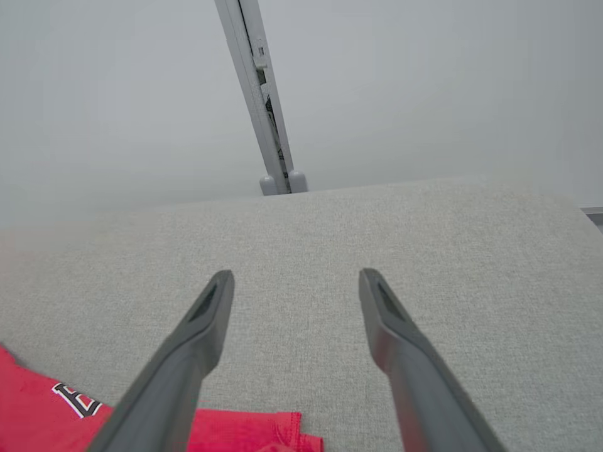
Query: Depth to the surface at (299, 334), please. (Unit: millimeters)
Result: 284
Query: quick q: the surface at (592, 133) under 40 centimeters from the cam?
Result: no
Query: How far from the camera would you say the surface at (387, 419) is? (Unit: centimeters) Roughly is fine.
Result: 23
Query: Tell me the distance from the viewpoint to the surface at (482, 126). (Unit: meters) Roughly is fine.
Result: 0.64
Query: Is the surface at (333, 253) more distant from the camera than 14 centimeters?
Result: yes
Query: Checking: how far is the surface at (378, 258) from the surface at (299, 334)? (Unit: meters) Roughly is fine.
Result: 0.12
